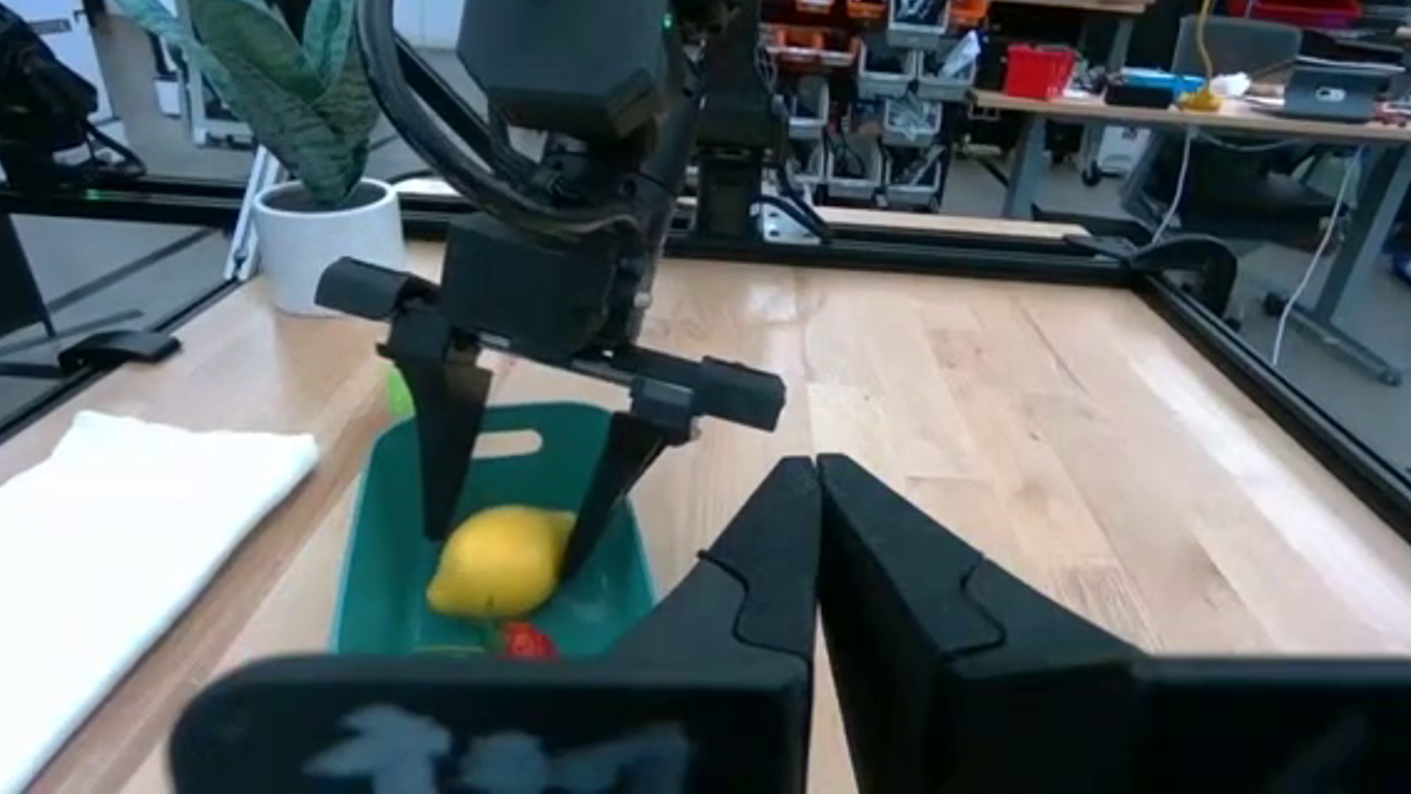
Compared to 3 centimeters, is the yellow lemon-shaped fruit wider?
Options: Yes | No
Yes

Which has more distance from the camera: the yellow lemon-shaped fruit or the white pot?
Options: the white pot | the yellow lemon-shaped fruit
the white pot

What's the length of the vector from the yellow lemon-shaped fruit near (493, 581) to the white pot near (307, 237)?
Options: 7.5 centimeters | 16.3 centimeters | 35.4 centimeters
35.4 centimeters

